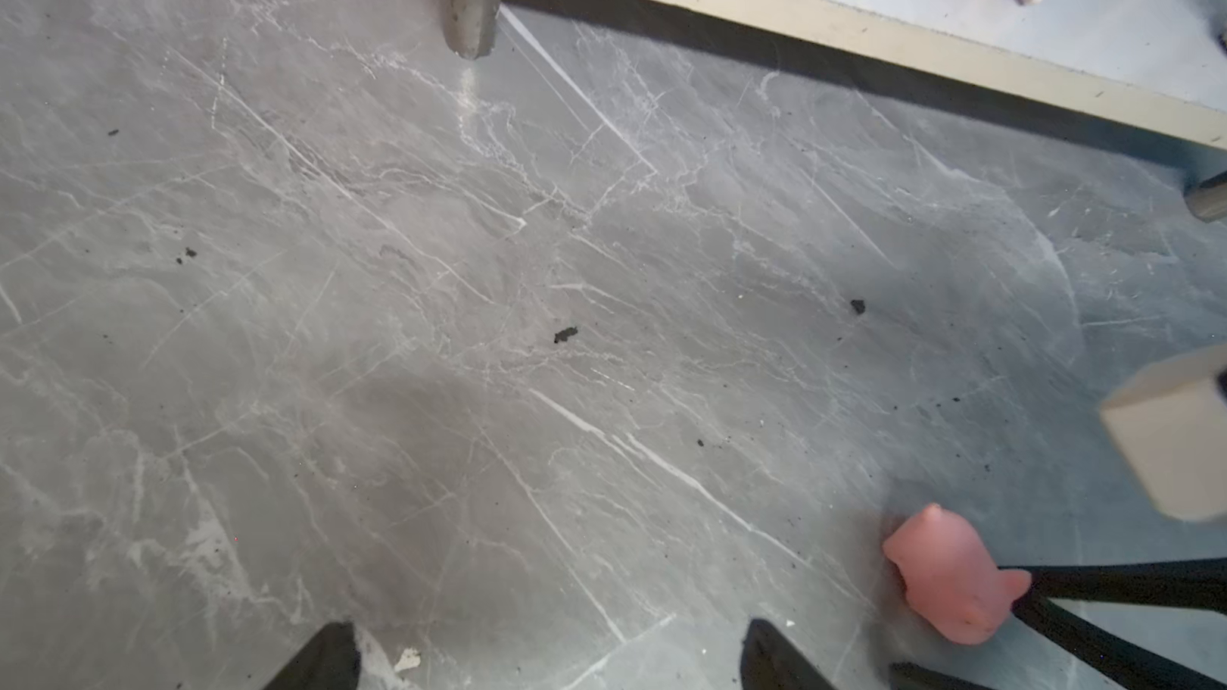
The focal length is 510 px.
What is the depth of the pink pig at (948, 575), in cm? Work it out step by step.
Physical span ≈ 3.4 cm
Opposite edges: (918, 612), (980, 538)
Apparent span = sqrt((980 - 918)^2 + (612 - 538)^2) = 97 px
Depth = focal length * physical span / apparent span = 510 * 3.4 / 97 = 17.9 cm
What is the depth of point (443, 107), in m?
0.217
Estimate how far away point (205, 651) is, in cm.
14.8
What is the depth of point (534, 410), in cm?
19.0
